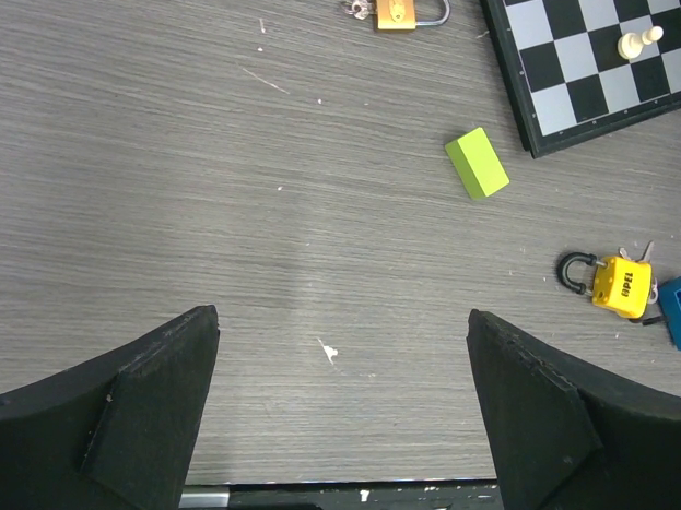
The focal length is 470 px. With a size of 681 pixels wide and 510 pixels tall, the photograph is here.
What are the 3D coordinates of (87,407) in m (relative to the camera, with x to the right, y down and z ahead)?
(-0.040, 0.024, 0.076)

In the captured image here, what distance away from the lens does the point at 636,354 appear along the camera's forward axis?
1.408 feet

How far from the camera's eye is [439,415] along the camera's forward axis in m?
0.380

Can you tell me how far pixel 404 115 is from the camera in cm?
37.0

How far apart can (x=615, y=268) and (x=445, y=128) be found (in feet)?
0.618

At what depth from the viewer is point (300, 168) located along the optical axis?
350 millimetres

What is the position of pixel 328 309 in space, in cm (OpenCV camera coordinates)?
(-0.9, 4.1, 35.7)

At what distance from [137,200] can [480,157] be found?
0.251m

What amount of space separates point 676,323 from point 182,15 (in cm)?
48.8

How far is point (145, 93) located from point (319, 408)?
0.257 meters

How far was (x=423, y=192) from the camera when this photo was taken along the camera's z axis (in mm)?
375

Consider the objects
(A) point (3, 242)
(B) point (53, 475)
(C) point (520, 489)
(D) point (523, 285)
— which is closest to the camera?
(B) point (53, 475)

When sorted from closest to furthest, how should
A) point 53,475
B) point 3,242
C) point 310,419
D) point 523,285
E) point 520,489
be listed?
point 53,475 < point 520,489 < point 3,242 < point 310,419 < point 523,285

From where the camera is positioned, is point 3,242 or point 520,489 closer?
point 520,489

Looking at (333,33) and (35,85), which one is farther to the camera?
(333,33)

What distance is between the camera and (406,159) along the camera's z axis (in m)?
0.371

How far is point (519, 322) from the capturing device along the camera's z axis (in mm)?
398

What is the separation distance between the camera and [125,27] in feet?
1.049

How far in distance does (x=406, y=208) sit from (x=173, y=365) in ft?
0.929

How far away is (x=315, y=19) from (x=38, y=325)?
0.946 feet

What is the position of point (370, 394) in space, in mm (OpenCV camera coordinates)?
(23, 108, 365)

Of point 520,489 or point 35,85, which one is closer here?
point 520,489

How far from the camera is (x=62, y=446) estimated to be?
0.069 m
